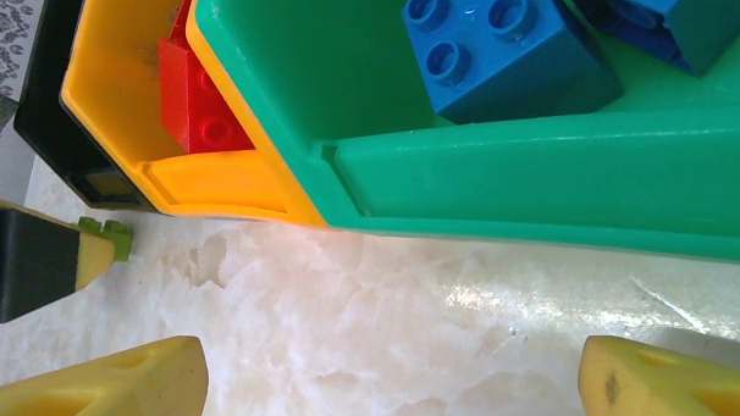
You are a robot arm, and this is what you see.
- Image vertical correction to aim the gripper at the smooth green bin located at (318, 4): Up
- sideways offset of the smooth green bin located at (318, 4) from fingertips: Left 18 mm
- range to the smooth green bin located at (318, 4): 117 mm
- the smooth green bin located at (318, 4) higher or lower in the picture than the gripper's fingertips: Higher
